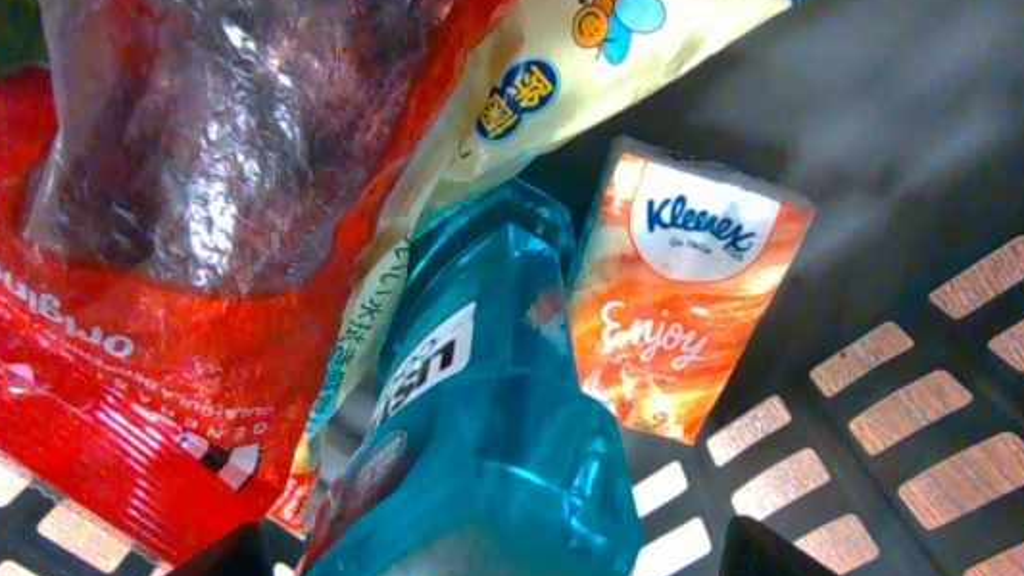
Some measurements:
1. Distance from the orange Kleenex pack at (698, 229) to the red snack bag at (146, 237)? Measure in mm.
117 millimeters
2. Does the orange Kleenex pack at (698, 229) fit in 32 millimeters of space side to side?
no
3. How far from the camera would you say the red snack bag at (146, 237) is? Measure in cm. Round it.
10 centimeters
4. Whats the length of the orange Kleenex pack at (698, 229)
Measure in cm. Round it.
7 centimeters
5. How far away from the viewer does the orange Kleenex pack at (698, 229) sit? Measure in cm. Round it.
15 centimeters
